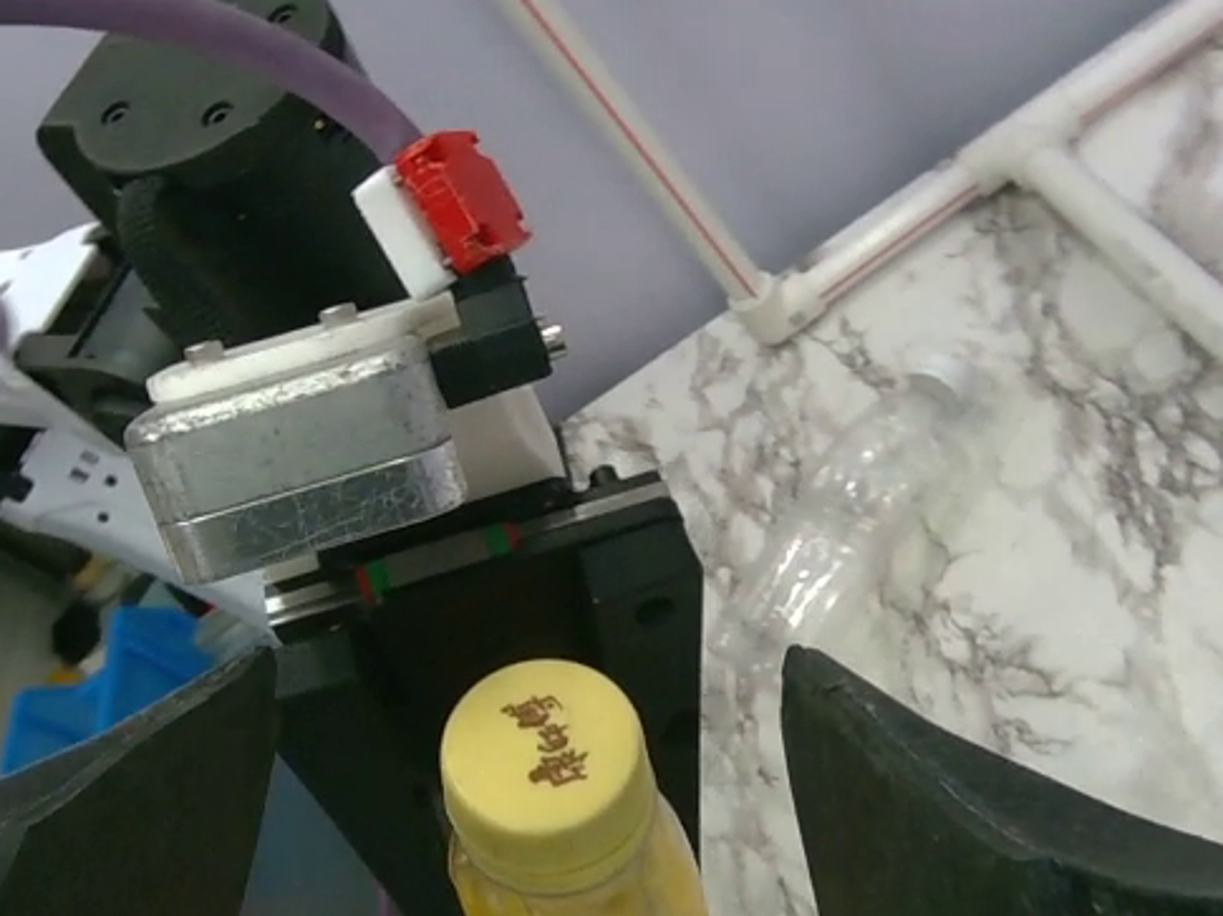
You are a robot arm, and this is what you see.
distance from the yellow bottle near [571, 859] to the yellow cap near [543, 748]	1.5 cm
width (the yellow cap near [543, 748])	2.9 cm
